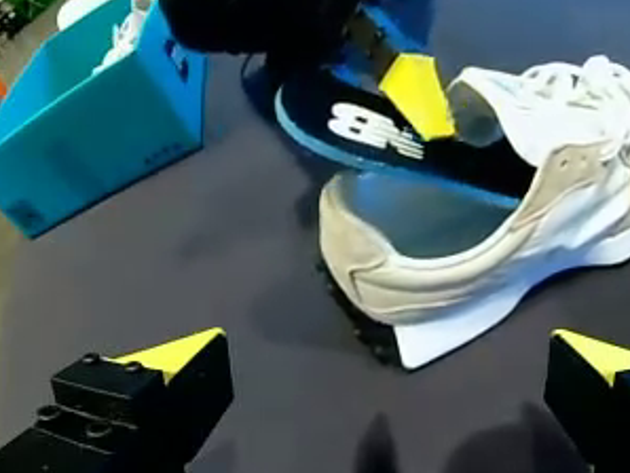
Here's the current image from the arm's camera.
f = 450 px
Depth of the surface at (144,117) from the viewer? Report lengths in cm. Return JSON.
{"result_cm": 44.4}
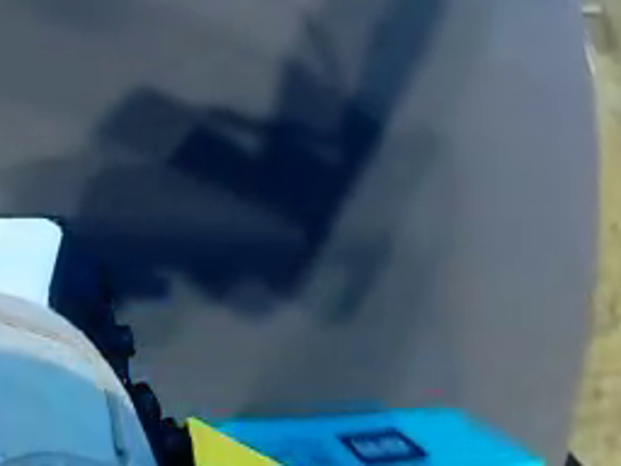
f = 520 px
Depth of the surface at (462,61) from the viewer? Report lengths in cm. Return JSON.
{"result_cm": 45.9}
